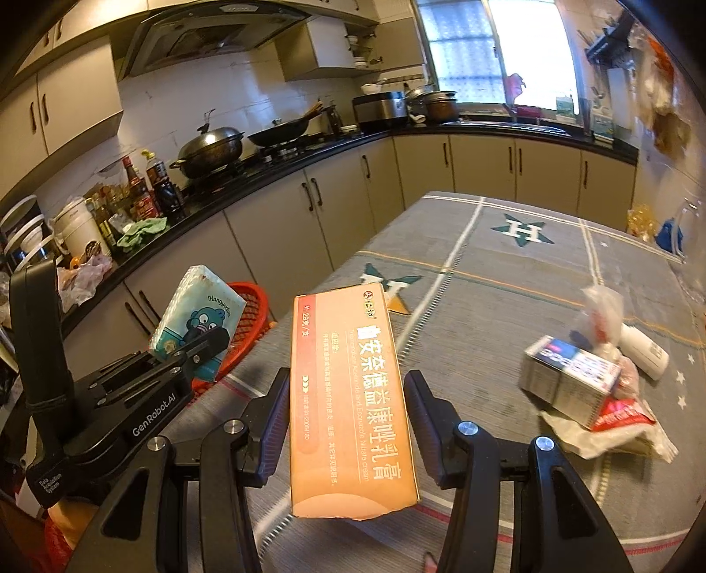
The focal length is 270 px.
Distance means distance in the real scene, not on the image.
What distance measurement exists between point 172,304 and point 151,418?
9.1cm

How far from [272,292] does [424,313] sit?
84.8cm

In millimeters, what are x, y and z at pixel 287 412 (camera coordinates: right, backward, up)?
(-24, -101, -44)

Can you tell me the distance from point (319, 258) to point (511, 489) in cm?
114.0

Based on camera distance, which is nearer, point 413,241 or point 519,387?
point 519,387

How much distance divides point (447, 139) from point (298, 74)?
3.200 feet

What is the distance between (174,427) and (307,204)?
0.992 meters

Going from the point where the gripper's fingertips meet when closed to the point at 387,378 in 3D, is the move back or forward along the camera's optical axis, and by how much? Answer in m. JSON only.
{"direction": "back", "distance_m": 0.026}

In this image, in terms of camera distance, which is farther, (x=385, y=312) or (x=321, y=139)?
(x=321, y=139)

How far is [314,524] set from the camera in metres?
0.136

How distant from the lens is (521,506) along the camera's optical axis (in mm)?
51

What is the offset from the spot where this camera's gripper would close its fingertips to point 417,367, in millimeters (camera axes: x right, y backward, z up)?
(58, -92, -18)

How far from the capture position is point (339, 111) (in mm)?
1664

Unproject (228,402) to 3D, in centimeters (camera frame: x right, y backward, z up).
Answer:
(-11.3, -22.6, -9.3)

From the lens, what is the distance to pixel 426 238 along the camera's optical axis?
37.9 cm

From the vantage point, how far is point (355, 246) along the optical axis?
4.533 feet

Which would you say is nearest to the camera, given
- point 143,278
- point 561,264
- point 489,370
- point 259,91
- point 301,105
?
point 489,370

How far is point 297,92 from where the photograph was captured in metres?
1.351

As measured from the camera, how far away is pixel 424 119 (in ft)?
4.981

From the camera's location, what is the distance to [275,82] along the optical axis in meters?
1.204

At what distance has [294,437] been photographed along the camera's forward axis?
93 millimetres

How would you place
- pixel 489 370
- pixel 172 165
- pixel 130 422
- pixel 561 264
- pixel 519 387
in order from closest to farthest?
pixel 130 422, pixel 519 387, pixel 489 370, pixel 561 264, pixel 172 165

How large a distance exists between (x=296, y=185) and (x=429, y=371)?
95.9 cm

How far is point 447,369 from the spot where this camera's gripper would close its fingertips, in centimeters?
11.9

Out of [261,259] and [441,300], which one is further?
[261,259]

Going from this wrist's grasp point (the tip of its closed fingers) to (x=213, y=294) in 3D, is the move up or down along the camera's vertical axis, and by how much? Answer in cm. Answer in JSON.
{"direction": "up", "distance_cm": 4.4}

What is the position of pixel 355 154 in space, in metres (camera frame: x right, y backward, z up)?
(0.038, -1.186, 0.739)
